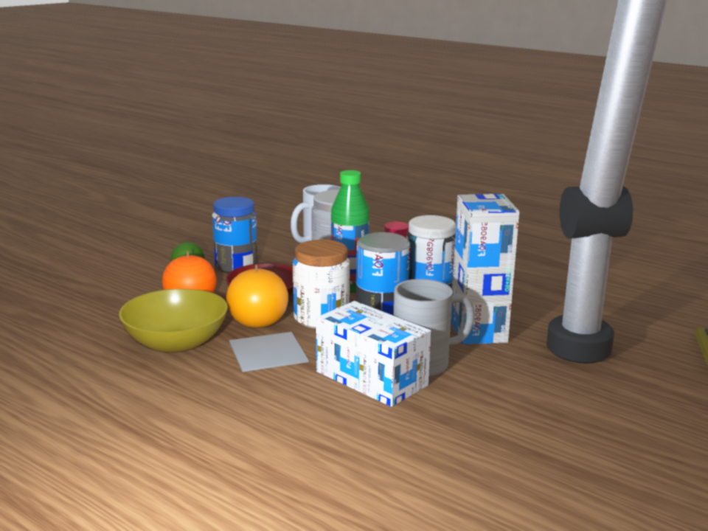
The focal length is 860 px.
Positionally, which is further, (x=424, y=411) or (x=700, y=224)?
(x=700, y=224)

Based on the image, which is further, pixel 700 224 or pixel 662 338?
pixel 700 224

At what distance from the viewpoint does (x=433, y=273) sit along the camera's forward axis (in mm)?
1230

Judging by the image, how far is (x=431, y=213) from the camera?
1.67 meters

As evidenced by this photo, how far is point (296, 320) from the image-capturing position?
121.1 centimetres

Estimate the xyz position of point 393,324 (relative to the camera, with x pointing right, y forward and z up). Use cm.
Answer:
(4.7, 102.8, -7.1)

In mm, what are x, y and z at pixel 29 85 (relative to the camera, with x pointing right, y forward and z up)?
(-1093, 2893, 604)

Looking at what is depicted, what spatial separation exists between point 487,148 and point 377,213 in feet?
1.98

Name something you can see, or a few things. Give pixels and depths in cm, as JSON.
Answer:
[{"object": "tile", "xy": [268, 351], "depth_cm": 111.7}, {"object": "jar", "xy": [234, 233], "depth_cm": 133.8}]

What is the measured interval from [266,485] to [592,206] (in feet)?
1.66

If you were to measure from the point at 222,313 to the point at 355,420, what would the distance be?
27.4 cm

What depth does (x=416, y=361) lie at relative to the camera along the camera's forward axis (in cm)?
101.0

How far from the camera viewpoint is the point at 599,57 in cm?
366.8

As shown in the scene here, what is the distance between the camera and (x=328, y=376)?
41.72 inches

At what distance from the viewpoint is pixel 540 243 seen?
1.52 meters

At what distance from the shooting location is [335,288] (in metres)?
1.17

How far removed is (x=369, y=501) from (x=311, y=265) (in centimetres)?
39.7

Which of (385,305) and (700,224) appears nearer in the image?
(385,305)
